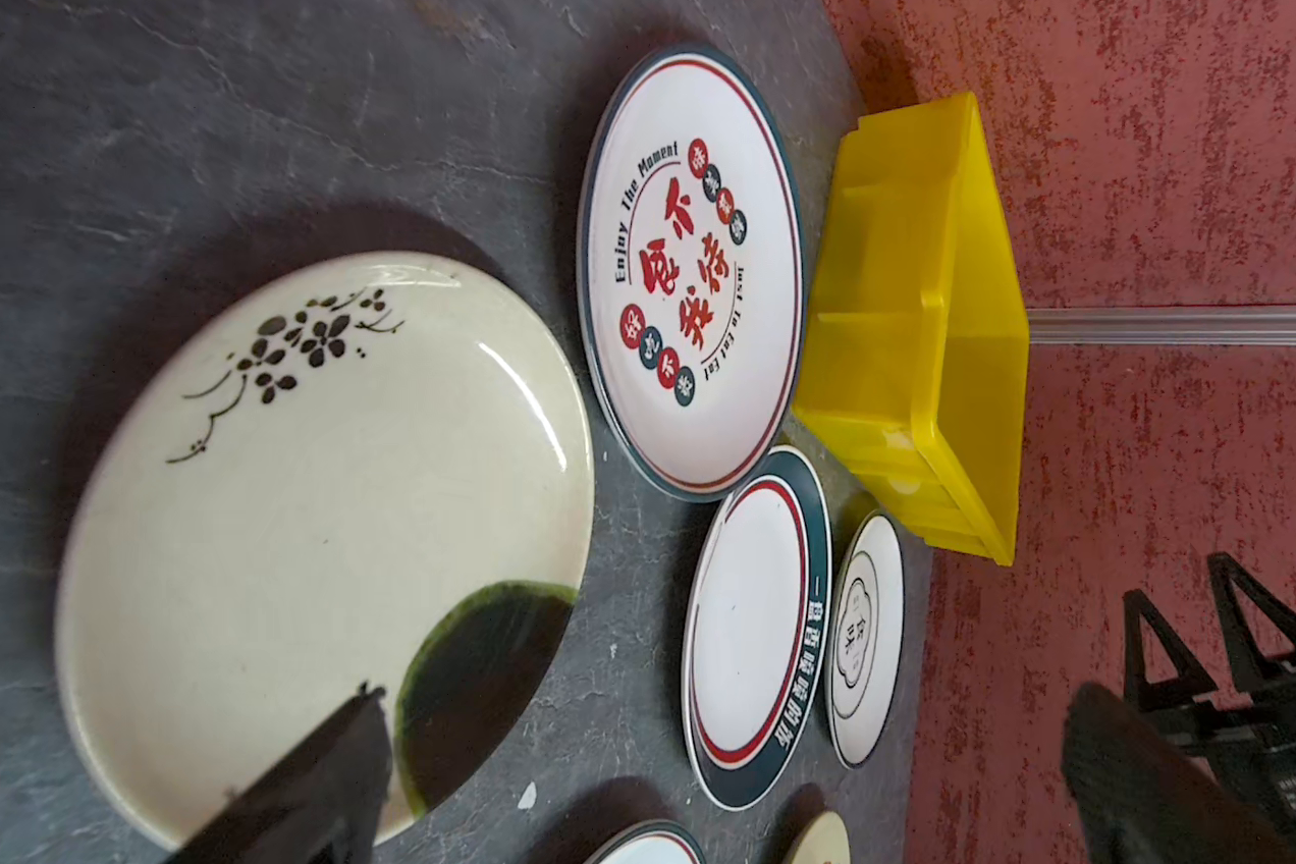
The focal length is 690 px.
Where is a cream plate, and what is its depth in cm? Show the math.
Pixel: (330, 528)
Edges: (66, 557), (589, 537)
Span in the image = √((589 − 66)² + (557 − 537)²) = 523 px
Physical span ≈ 15.0 cm
Distance = focal length × physical span / span in the image = 690 × 15.0 / 523 = 19.8 cm
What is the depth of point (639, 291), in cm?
30.6
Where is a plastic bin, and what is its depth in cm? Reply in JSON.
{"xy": [914, 349], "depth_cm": 42.0}
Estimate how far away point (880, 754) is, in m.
0.634
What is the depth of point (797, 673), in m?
0.445
